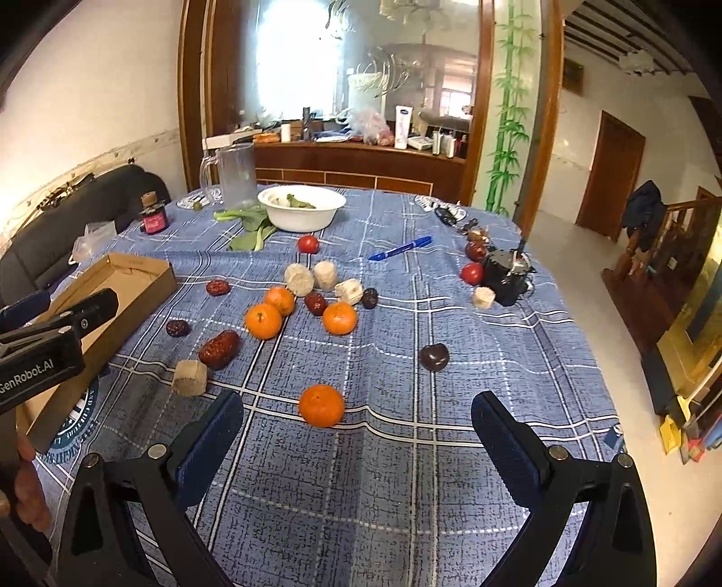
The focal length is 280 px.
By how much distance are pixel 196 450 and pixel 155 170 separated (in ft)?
6.02

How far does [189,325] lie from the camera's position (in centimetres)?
27.1

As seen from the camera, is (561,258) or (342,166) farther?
(561,258)

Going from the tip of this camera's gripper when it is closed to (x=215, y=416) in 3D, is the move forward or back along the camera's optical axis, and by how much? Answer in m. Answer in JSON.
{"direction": "back", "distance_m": 0.047}

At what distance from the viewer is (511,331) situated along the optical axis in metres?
0.29

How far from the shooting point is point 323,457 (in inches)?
7.12

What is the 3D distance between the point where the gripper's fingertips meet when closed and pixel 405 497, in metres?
0.10

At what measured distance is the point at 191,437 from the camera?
0.07 m

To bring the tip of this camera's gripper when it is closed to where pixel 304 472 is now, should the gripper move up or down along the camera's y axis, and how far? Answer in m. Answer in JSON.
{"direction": "down", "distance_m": 0.077}

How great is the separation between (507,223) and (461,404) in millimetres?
510

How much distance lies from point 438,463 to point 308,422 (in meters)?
0.10

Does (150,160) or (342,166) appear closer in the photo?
(342,166)

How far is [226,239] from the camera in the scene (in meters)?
0.42

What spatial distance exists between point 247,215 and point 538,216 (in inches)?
158.97

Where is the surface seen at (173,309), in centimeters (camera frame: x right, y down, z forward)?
(-22.6, -0.2, 28.8)

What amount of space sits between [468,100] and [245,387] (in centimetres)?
117.7

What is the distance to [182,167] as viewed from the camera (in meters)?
1.35

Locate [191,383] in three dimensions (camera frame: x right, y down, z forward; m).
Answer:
(-0.139, 0.061, 0.197)

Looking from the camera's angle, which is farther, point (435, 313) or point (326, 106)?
point (326, 106)

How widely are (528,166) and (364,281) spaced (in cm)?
93.1

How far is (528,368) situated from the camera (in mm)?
248

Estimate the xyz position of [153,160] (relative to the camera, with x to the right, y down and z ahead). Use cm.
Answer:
(-121.8, -90.7, 113.9)

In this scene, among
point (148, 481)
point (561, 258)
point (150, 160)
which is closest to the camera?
point (148, 481)

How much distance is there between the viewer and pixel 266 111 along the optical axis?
1.08 metres

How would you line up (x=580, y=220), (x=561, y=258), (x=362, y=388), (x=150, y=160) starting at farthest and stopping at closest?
(x=580, y=220) → (x=561, y=258) → (x=150, y=160) → (x=362, y=388)

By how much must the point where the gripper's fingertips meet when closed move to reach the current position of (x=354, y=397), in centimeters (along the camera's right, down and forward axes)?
(-0.3, 3.4, 9.1)

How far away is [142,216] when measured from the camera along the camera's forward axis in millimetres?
435
